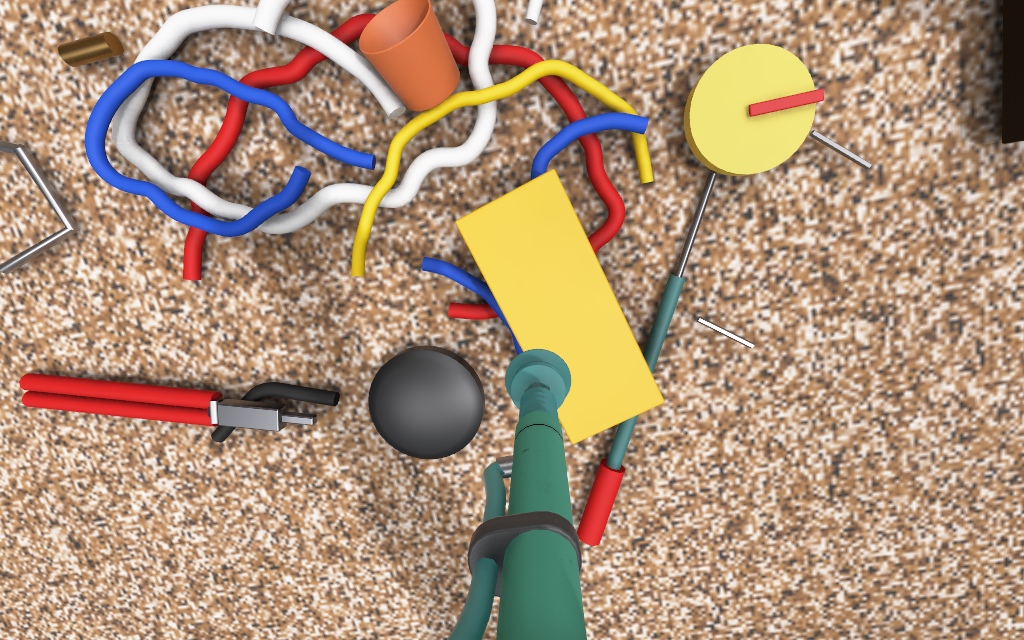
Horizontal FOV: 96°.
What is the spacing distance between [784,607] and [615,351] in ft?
1.321

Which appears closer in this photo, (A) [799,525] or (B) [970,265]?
(B) [970,265]

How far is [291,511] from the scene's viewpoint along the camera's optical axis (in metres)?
0.551

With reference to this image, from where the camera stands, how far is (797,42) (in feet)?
1.344

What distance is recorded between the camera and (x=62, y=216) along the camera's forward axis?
0.482m

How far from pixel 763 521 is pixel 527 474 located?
1.631ft

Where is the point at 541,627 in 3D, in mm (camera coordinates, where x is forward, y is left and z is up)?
(84, -5, -56)

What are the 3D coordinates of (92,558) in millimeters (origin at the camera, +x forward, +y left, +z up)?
(587, 535, -304)

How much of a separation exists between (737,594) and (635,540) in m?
0.135

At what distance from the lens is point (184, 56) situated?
0.450 m

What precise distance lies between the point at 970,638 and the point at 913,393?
311 millimetres

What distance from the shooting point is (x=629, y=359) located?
0.393 m

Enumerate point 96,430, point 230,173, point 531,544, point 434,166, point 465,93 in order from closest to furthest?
point 531,544, point 465,93, point 434,166, point 230,173, point 96,430

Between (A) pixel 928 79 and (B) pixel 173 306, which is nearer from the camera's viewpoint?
(A) pixel 928 79

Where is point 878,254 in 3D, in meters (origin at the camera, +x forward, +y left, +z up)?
(0.442, -0.352, 0.063)

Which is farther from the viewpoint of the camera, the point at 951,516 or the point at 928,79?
the point at 951,516

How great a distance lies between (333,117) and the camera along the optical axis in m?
0.452

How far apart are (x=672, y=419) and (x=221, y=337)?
0.501 m

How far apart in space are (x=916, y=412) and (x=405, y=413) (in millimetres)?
526

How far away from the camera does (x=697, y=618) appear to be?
0.541 meters

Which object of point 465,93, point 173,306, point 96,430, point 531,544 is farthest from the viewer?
point 96,430

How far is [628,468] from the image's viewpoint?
50.8 centimetres

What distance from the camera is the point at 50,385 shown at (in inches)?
20.28
